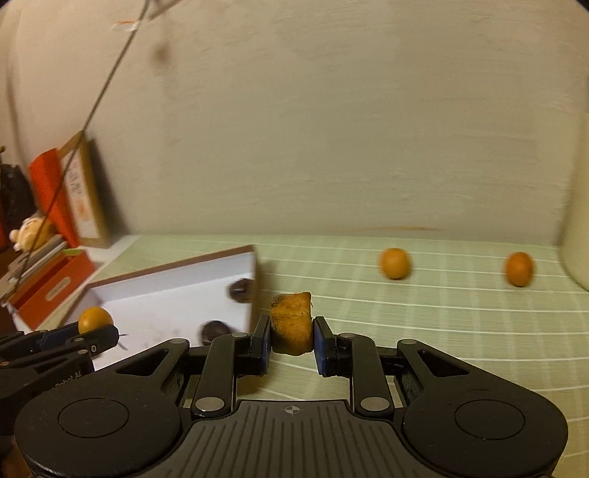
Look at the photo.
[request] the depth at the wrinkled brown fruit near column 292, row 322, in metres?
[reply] Maybe 0.115 metres.
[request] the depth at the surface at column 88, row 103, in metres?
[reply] Maybe 0.555 metres.
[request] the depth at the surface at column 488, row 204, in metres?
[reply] Maybe 0.346 metres.
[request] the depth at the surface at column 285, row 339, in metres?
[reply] Maybe 0.113 metres.
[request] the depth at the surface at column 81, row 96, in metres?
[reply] Maybe 0.553 metres.
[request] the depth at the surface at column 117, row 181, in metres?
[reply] Maybe 0.656 metres.
